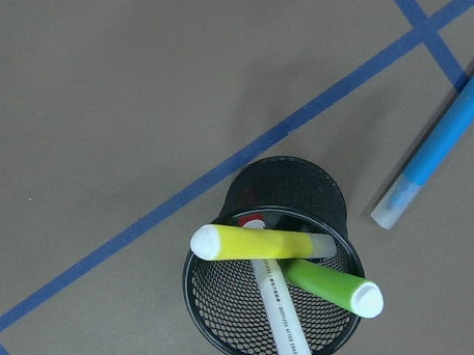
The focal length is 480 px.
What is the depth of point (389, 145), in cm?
31.0
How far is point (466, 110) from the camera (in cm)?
28.9
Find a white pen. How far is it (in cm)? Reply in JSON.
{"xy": [282, 320], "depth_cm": 23.2}
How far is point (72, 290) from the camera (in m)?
0.36
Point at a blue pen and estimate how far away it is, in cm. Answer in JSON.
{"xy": [445, 134], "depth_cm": 29.4}
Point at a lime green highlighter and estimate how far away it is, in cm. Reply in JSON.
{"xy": [325, 282], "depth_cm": 23.0}
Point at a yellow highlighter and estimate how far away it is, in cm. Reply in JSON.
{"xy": [259, 243], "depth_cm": 24.0}
